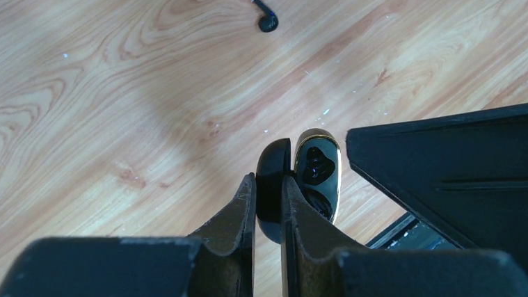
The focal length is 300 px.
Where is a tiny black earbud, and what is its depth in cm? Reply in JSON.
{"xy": [268, 21], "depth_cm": 27.4}
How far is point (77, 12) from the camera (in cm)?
22.8
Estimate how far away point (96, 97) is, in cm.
25.3
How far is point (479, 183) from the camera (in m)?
0.099
